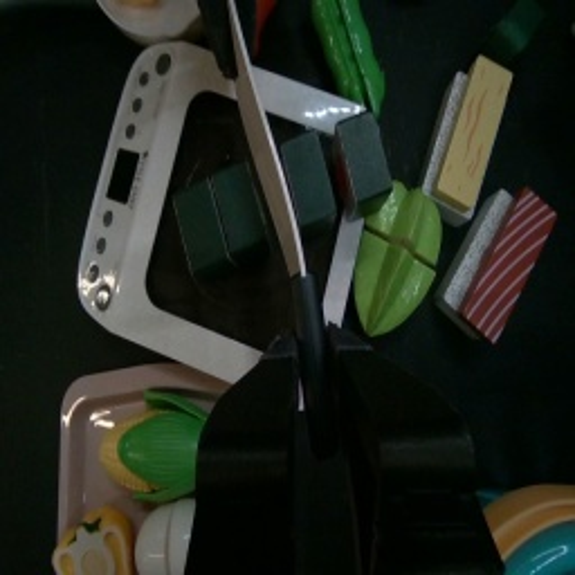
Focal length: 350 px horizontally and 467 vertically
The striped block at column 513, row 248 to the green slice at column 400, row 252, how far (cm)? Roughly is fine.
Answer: 8 cm
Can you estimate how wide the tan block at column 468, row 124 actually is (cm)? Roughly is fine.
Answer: 4 cm
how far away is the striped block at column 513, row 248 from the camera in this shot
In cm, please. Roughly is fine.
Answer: 24 cm
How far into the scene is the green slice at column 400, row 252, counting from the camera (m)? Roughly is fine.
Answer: 0.23 m
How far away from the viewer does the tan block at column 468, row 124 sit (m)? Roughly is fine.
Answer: 0.25 m
